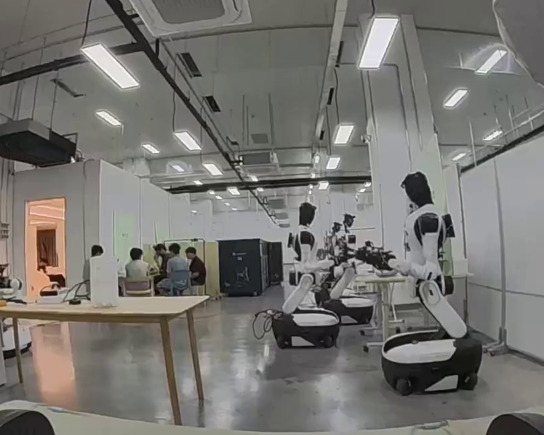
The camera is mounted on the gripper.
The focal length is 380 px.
For the spot at pixel 186,303 versus the spot at pixel 19,184, the deeper object is the spot at pixel 19,184.
Looking through the camera, the spot at pixel 58,309 is about 1.9 metres away.
The range from the camera to the spot at pixel 485,16 is 5.7 metres.
Measured from the camera, the spot at pixel 99,93 is 7.8 metres away.
The distance of the spot at pixel 19,184 from the spot at pixel 55,77 is about 2.5 metres.
The spot at pixel 55,77 lies at roughly 7.2 metres from the camera.
A straight line from the spot at pixel 485,16 to the spot at pixel 186,303 would be 7.1 metres long.
The actual distance between the spot at pixel 99,93 and the spot at pixel 116,377 is close to 6.9 metres.
